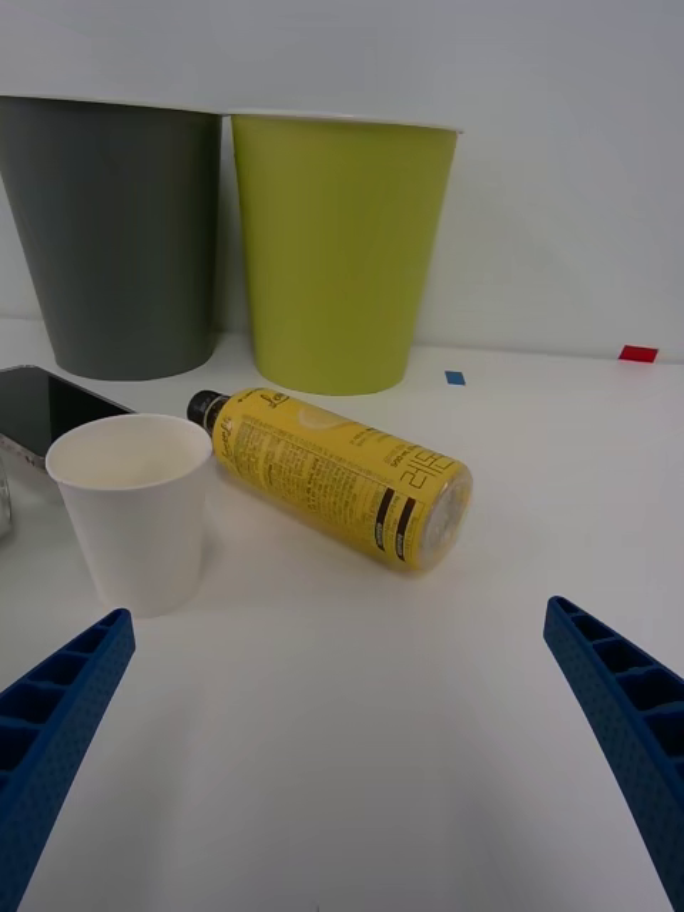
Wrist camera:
(1) What's the biggest dimension of the cream paper cup? Answer in cm. Just the number.
Solution: 10.0
(2) Ignore everything else; how wide is the cream paper cup? Answer in cm. Just the number.
Solution: 6.2
(3) When you look at this photo, can you tell me which of the two, the light green bin near column 339, row 251 or the yellow-labelled plastic bottle, is positioned farther away from the camera that took it?
Solution: light green bin
(4) Give an estimate of the distance between the light green bin near column 339, row 251 and the yellow-labelled plastic bottle near column 335, row 476. Answer in cm. Just the number.
Solution: 23.0
(5) Depth to the gray bin near column 114, row 235, please. Answer in cm. Just the number.
Solution: 45.8
